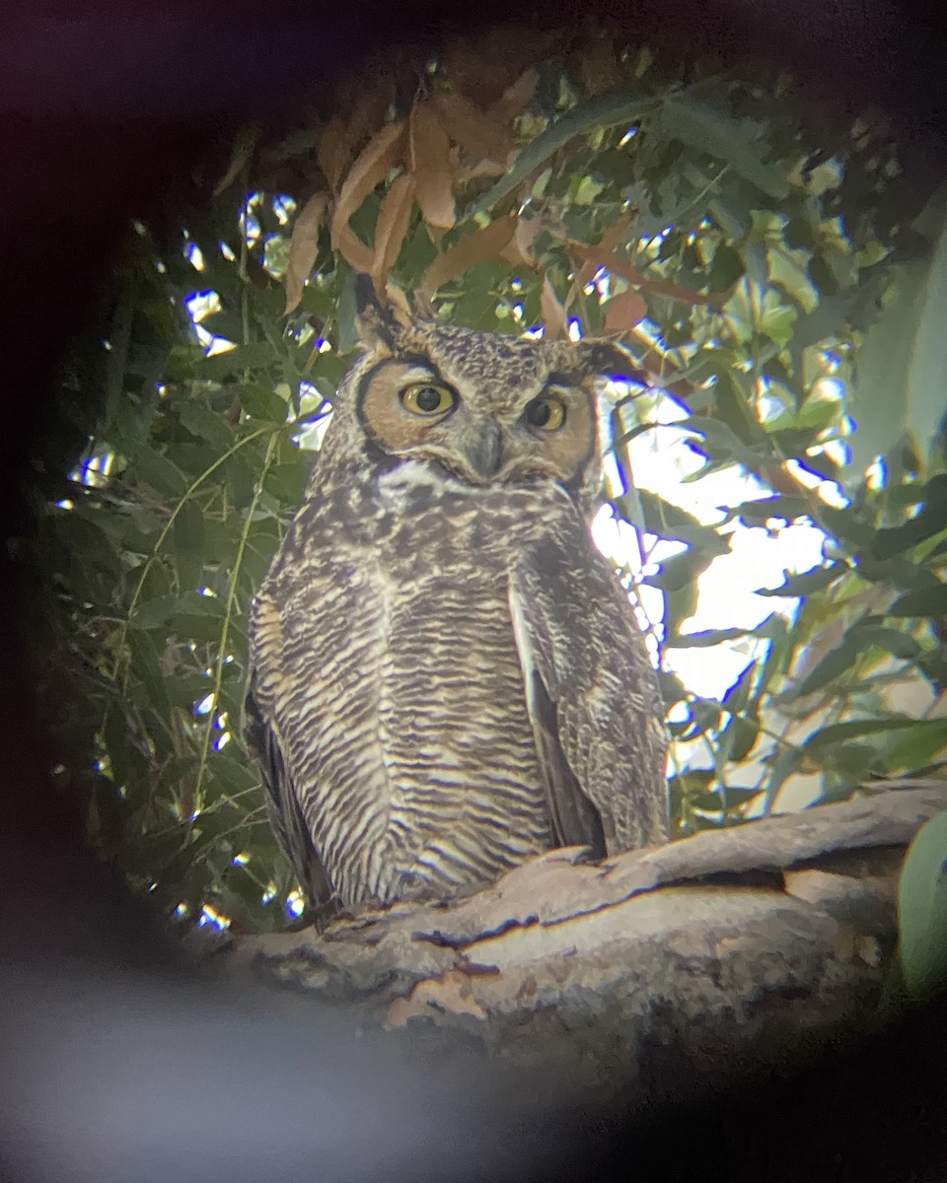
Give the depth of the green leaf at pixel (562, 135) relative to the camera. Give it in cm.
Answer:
Depth: 83.3 cm.
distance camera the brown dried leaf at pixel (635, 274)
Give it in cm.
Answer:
Looks like 83.6 cm.
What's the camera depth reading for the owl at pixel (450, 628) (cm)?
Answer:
About 86.0 cm.
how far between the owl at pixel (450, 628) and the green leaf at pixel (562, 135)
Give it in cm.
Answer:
About 34.7 cm, straight-line.
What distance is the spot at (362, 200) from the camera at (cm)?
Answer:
Estimated at 85.6 cm.
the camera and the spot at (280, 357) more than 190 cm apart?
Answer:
Nope.
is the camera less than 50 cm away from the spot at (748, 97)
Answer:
Nope.
